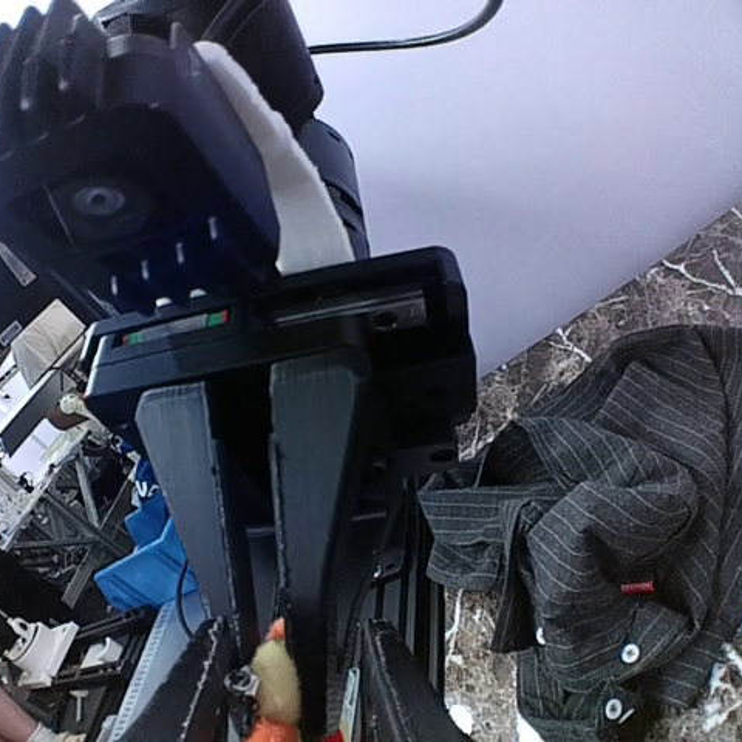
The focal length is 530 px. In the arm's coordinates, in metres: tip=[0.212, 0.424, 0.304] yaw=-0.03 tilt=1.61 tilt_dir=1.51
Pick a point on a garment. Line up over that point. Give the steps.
Garment: at (710, 510)
Where the gripper would land: (303, 644)
Gap right in the picture ~ 0.142 m
Gap up in the picture ~ 0.138 m
Picture right, in the arm's axes = (cos(yaw), sin(yaw)) = (cos(-0.03), sin(-0.03)) = (1.000, -0.030)
Picture up, in the arm's axes = (-sin(yaw), cos(yaw)) = (0.030, 1.000)
Move = gap right * picture right + gap up * picture up = 0.142 * (1.000, -0.030) + 0.138 * (0.030, 1.000) = (0.146, 0.134) m
New position = tip + move = (0.212, 0.424) + (0.146, 0.134) = (0.358, 0.558) m
Length of the move = sqrt(0.146**2 + 0.134**2) = 0.198 m
Lined up to begin with (within 0.02 m)? 0.198 >= 0.02, so no
